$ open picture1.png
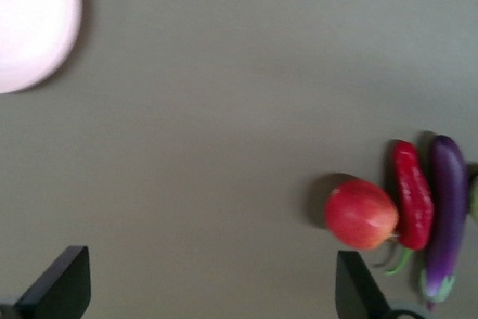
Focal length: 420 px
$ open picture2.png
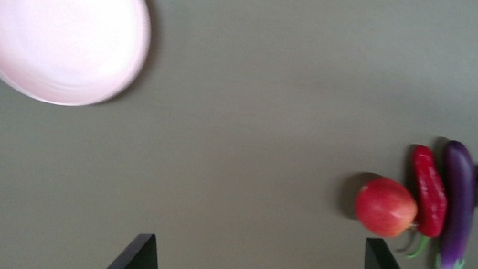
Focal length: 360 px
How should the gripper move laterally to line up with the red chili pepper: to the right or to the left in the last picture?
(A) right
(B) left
A
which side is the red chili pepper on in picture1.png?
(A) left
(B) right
B
